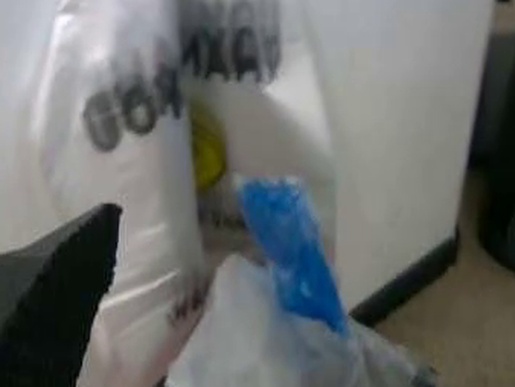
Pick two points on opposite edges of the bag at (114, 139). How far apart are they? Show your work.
Real size ≈ 11.7 cm
Opposite edges: (34, 148), (190, 132)
Size in pixels = √((190 - 34)² + (148 - 132)²) = 157 px
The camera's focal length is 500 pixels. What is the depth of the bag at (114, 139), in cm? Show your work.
Distance = focal length · real size / size in pixels = 500 · 11.7 / 157 = 37.3 cm
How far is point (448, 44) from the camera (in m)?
0.656
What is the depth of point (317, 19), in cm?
50.6
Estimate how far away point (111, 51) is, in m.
0.366
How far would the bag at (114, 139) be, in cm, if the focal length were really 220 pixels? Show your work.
Distance = focal length · real size / size in pixels = 220 · 11.7 / 157 = 16.4 cm
